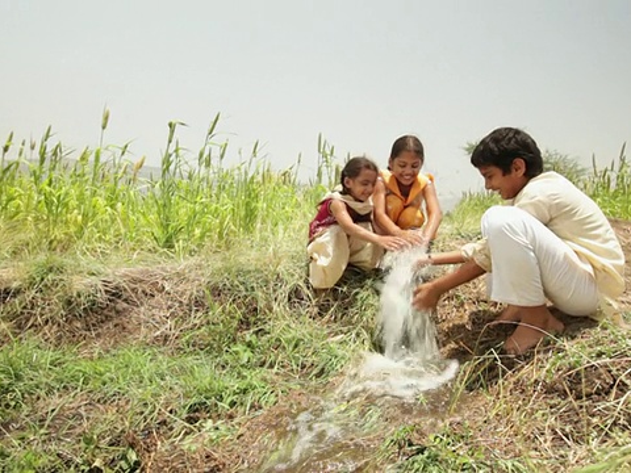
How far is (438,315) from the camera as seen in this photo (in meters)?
2.51

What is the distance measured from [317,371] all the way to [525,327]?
0.79 metres

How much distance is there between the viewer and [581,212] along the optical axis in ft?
6.42

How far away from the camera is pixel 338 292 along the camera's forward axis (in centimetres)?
263

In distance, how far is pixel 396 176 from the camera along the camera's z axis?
8.83 ft

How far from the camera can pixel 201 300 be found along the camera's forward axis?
2.57 m

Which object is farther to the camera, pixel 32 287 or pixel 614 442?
pixel 32 287

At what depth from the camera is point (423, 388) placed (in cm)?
199

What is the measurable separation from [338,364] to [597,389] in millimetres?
933

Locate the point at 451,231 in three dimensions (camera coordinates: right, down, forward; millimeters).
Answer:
(813, -28, 3355)

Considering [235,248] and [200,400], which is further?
[235,248]

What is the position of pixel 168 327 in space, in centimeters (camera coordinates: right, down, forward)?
(-65, 41, 244)

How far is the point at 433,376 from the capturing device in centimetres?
209

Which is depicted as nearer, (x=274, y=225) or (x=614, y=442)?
(x=614, y=442)

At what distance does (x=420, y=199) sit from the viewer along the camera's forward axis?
2.76 metres

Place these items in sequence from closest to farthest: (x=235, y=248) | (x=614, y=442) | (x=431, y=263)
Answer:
(x=614, y=442)
(x=431, y=263)
(x=235, y=248)

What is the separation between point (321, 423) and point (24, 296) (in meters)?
1.51

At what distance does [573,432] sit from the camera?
156cm

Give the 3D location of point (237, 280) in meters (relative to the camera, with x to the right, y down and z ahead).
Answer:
(-0.37, 0.21, 2.60)

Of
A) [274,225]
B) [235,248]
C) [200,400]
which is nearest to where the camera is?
[200,400]

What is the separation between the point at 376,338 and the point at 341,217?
0.55 meters

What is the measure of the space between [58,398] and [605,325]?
1924 mm

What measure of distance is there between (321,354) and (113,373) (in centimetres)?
82
